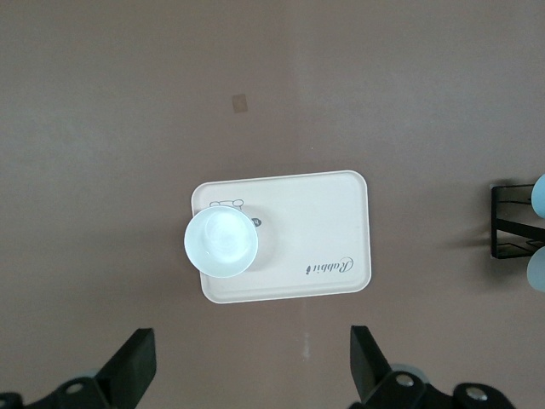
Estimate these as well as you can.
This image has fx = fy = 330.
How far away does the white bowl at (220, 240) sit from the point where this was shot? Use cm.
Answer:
57 cm
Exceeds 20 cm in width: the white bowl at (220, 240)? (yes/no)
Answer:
No
